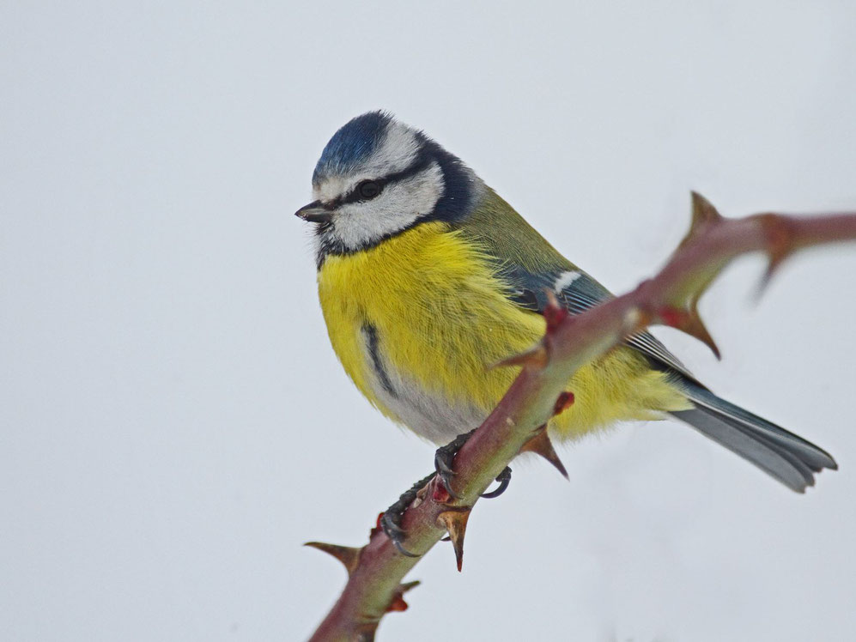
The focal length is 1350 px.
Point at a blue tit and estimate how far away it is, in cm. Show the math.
Location: (481, 305)
Opposite edges: (313, 202), (803, 489)
Span in the image = √((803 - 313)² + (489 - 202)²) = 568 px
Actual span ≈ 10.8 cm
Depth = focal length · actual span / span in the image = 1350 · 10.8 / 568 = 25.7 cm
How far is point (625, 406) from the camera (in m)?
0.264
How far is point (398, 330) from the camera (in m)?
0.243
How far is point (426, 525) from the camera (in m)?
0.190
